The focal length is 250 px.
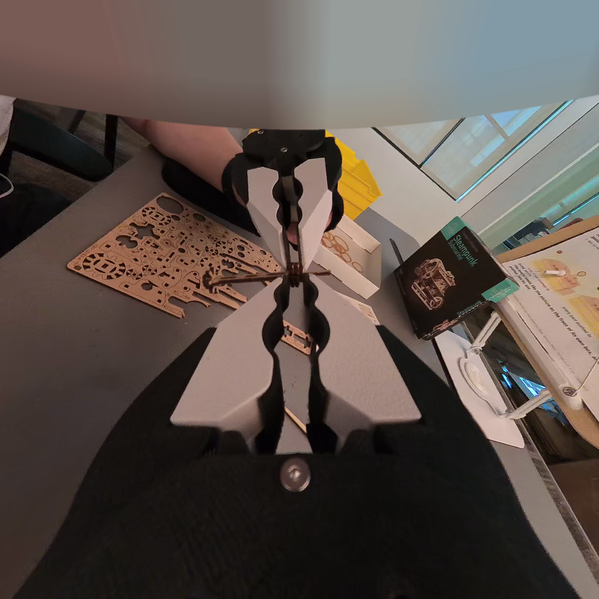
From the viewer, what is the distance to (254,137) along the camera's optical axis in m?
0.224

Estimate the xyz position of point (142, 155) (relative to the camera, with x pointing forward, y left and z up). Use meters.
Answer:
(0.350, 0.219, 0.200)

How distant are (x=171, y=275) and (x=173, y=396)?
0.218 m

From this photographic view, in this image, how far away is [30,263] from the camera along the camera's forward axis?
198 millimetres

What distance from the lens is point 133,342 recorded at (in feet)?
0.676

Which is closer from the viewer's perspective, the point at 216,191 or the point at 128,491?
the point at 128,491

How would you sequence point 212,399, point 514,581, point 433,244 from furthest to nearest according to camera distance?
point 433,244, point 212,399, point 514,581

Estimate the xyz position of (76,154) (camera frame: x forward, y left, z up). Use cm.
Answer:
(41.7, 37.0, 24.0)

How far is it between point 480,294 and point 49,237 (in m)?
0.535

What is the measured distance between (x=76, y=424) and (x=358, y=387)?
189mm

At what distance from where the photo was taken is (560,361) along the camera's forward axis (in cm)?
34.1

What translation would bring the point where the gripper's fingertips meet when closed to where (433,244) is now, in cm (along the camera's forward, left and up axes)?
(37.3, -28.2, 10.2)

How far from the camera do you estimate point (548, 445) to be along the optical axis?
2.015m

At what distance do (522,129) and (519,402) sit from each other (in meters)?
2.724

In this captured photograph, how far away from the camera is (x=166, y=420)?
0.064 meters

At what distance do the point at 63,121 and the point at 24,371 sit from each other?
1645mm

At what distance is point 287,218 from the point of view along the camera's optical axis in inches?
9.34

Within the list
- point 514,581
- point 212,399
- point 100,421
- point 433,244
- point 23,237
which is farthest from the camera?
point 433,244

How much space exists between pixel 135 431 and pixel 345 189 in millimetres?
569

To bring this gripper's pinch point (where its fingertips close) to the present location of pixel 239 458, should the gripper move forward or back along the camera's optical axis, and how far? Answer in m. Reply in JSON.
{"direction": "back", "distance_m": 0.100}

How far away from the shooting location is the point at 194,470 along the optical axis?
0.167 ft

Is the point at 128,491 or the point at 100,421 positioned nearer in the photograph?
the point at 128,491

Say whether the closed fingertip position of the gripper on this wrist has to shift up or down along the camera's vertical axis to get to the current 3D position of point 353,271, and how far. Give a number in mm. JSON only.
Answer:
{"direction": "up", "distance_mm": 34}

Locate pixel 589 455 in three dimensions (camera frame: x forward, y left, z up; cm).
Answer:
(206.9, -238.4, -128.0)

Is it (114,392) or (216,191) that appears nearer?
(114,392)

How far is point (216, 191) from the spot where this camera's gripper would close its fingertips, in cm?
29.0

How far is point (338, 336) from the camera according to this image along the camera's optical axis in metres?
0.091
